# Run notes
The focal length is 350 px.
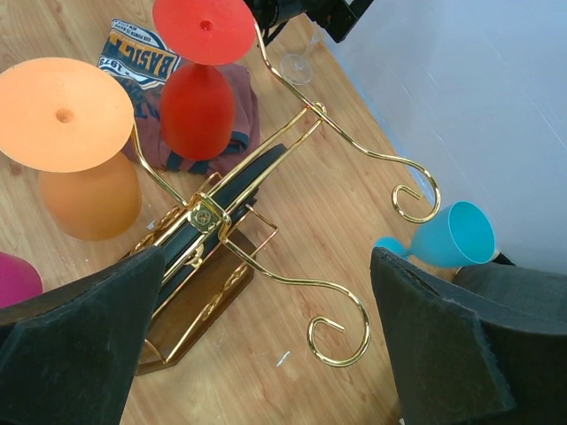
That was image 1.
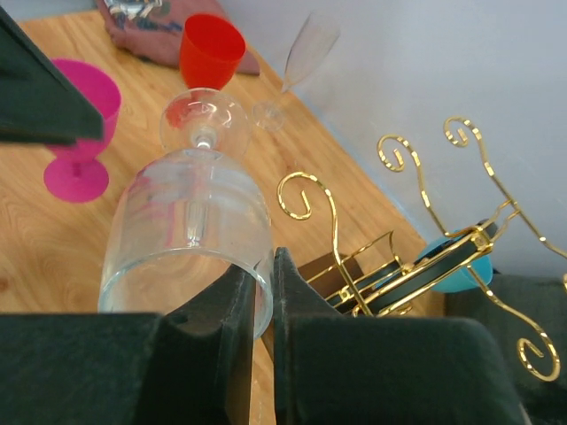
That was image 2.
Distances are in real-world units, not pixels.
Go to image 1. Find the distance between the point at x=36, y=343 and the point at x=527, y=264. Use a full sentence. Measured in 3D, the distance from the point at x=36, y=343 to the point at x=527, y=264 is 0.701 meters.
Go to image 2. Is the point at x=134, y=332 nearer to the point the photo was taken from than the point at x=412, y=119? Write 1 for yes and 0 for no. 1
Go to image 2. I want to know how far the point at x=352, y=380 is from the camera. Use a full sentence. Measured from the camera, the point at x=352, y=380 is 0.030 meters away.
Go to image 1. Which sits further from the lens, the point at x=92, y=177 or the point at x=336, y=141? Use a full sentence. Of the point at x=336, y=141 and the point at x=92, y=177, the more remote from the camera is the point at x=336, y=141.
